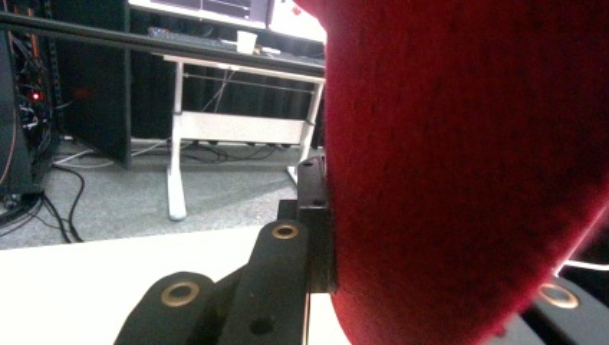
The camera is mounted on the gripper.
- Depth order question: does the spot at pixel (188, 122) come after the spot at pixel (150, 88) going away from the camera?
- no
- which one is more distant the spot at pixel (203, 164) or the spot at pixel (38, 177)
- the spot at pixel (203, 164)
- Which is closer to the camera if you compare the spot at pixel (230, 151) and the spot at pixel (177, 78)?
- the spot at pixel (177, 78)
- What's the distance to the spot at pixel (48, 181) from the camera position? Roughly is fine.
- ~1.4 m
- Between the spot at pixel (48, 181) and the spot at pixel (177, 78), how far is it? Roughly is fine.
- ~0.8 m
